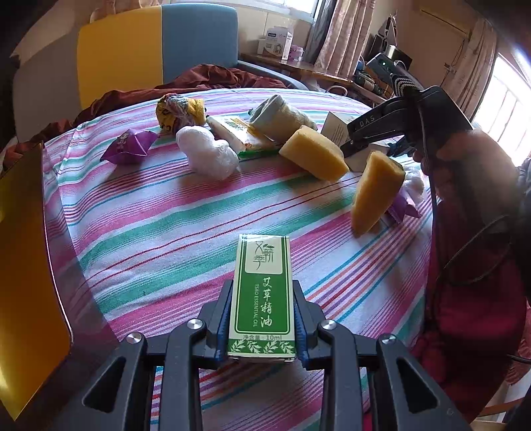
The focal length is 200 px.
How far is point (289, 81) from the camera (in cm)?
60.0
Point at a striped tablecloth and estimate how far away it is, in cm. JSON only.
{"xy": [166, 215], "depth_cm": 15.3}
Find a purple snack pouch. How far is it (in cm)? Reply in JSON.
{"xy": [129, 148], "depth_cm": 16.0}
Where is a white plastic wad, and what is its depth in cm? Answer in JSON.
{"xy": [207, 153], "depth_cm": 17.2}
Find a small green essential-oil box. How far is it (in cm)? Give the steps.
Location: (261, 294)
Opposite edges: (232, 295), (293, 296)
Size in the image = sqrt((293 - 232)**2 + (296 - 295)**2) = 61 px
True size ~ 2.9 cm
Depth = focal length * true size / size in the image = 200 * 2.9 / 61 = 9.5 cm
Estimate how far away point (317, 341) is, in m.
0.07
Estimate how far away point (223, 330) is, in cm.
7.7
